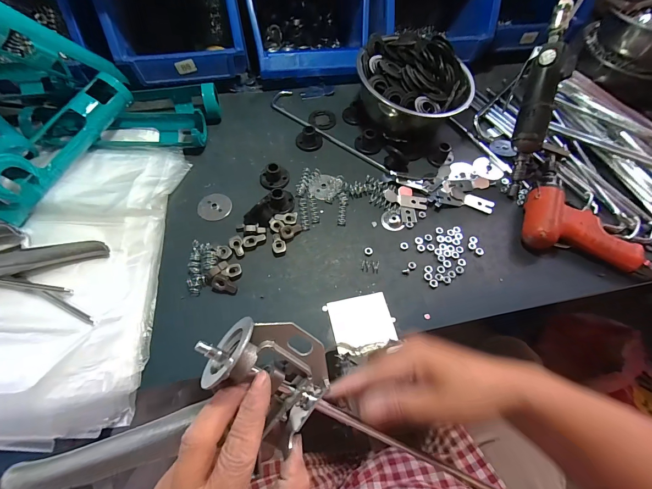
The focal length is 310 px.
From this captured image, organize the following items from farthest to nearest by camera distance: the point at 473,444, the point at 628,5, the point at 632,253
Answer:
the point at 628,5 → the point at 473,444 → the point at 632,253

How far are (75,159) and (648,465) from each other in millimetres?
702

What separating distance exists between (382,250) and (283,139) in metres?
0.254

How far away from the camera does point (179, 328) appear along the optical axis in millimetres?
364

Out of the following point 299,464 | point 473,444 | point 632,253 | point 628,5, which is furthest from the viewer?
point 628,5

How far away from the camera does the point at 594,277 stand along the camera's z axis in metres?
0.408

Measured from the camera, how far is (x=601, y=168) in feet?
1.643

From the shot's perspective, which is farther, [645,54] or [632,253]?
[645,54]

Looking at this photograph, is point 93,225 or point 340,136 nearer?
point 93,225

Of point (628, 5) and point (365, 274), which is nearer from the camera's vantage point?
point (365, 274)

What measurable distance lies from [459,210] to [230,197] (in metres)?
0.339

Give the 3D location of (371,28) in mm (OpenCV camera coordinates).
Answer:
(80, -379, 540)

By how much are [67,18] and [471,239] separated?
25.88 inches

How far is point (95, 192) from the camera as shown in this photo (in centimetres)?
42.2

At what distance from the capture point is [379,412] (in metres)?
0.223

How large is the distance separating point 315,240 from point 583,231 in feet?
1.160

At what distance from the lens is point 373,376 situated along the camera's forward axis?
0.230 metres

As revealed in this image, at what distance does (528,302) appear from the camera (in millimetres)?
396

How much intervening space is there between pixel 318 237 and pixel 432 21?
1.779 ft

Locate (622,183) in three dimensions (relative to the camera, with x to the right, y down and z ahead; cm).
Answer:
(46.5, -9.6, 48.2)

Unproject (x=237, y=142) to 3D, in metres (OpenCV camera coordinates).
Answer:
(-0.146, -0.169, 0.507)

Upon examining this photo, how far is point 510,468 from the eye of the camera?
40.5 centimetres

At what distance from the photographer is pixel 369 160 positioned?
49.3 centimetres
